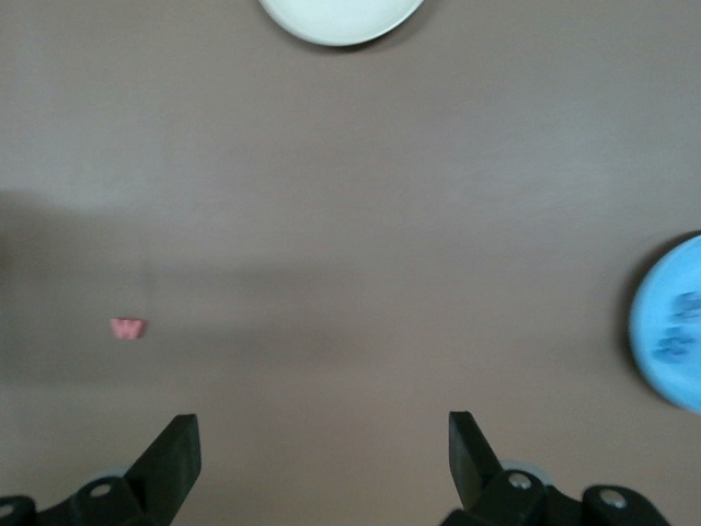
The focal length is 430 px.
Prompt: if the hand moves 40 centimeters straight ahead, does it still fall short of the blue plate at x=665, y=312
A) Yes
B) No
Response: B

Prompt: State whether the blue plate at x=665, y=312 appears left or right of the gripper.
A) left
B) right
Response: B

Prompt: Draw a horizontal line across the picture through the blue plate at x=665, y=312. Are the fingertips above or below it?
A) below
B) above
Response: A

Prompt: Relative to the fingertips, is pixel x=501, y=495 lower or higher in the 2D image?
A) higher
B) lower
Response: B

